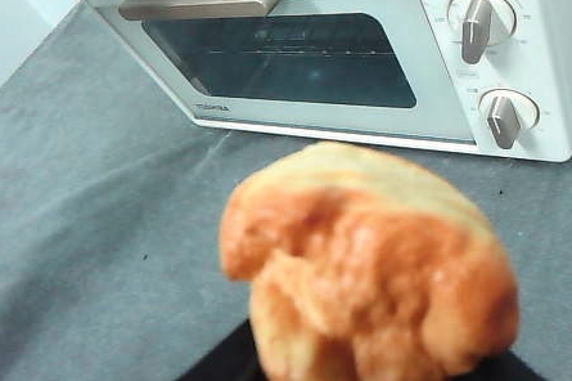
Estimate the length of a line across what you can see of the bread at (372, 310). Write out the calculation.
True size ≈ 3.9 cm
Endpoints: (261, 361), (504, 250)
Size in the image = √((504 − 261)² + (361 − 250)²) = 267 px
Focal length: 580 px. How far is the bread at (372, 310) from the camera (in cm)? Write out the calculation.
Depth = focal length × true size / size in the image = 580 × 3.9 / 267 = 8.5 cm
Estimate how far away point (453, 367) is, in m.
0.08
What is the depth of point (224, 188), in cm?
53.7
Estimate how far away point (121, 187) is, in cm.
59.9
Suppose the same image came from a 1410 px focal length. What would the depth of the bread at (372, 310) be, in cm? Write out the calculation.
Depth = focal length × true size / size in the image = 1410 × 3.9 / 267 = 20.6 cm
